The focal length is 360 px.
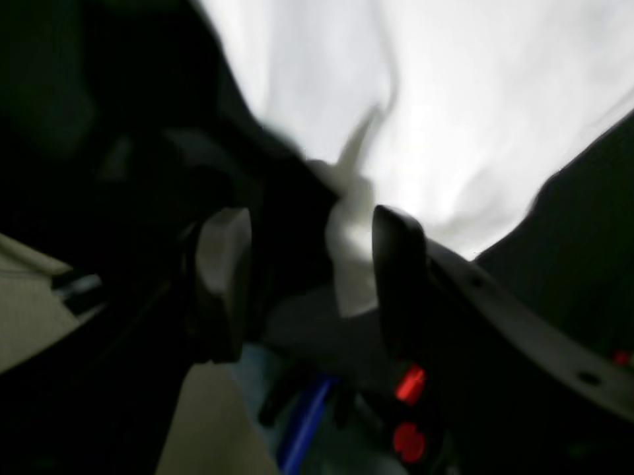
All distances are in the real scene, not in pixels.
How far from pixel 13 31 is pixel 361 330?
198 millimetres

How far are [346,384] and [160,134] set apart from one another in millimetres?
180

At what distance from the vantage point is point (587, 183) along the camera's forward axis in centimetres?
28.3

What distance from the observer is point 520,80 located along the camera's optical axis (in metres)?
0.17

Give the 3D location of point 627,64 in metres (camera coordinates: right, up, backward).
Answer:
(0.172, 0.096, -0.204)

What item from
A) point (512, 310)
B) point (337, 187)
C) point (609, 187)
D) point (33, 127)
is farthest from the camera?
point (609, 187)

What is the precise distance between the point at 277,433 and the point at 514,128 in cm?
29.1

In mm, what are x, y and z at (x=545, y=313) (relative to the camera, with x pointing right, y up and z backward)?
(197, -66, -318)

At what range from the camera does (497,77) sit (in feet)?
0.54

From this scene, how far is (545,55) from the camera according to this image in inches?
6.92

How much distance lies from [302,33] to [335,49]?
0.043 feet

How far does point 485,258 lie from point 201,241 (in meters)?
0.22

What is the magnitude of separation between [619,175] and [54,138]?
0.38 metres

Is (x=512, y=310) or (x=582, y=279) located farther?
(x=582, y=279)

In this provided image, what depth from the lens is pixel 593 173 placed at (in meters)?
0.28

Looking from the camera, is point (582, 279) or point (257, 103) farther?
point (582, 279)

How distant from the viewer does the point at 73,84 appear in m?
0.12

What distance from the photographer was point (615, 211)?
31.7 cm

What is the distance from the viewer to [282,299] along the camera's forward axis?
0.18 meters

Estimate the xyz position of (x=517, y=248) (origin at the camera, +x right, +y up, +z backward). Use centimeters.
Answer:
(14.5, -0.8, -26.7)

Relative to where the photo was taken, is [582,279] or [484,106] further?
[582,279]

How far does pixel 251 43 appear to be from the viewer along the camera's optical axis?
0.13 metres

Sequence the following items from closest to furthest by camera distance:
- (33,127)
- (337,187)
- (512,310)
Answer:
(512,310), (33,127), (337,187)
